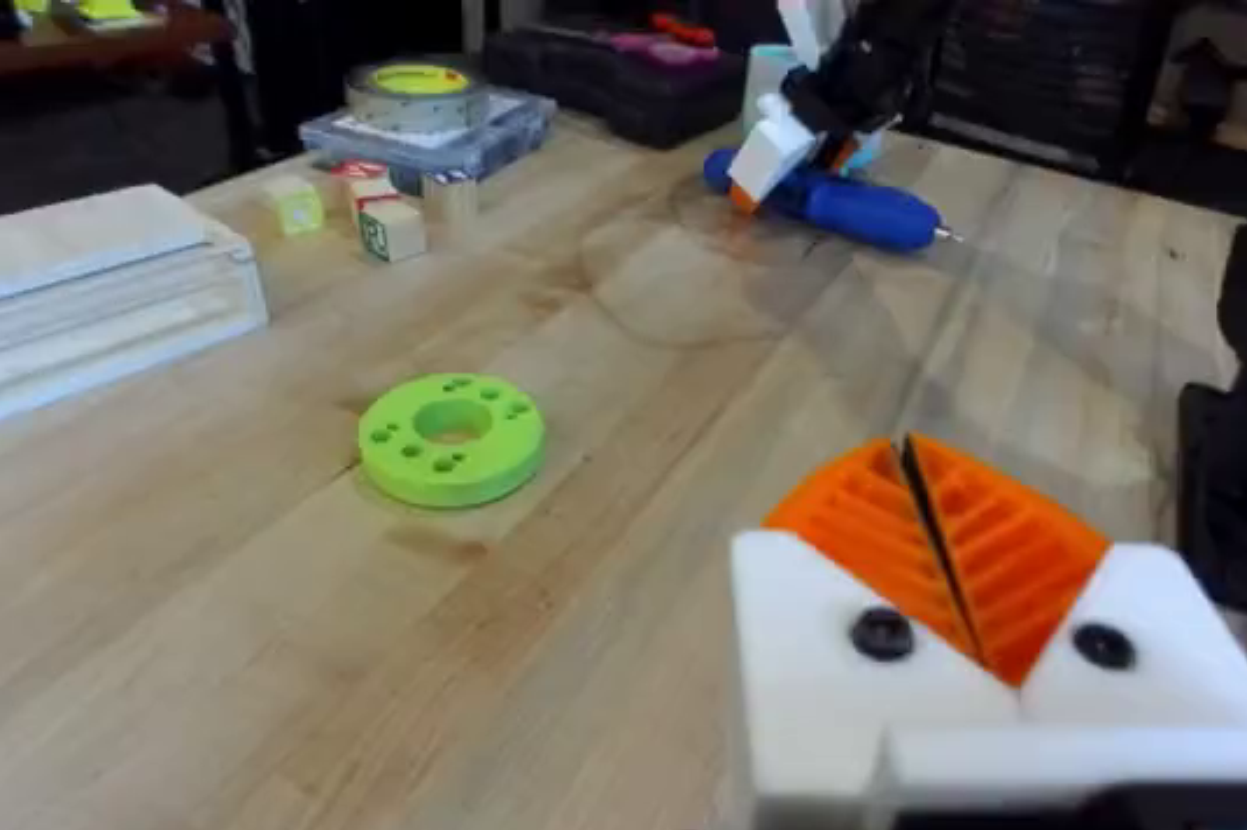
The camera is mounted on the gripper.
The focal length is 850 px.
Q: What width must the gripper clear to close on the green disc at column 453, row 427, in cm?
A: 8.5 cm
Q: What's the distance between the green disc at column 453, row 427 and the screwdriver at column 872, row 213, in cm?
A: 38.0 cm
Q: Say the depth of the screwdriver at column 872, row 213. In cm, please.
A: 65.7 cm
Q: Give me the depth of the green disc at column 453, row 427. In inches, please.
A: 17.1 in
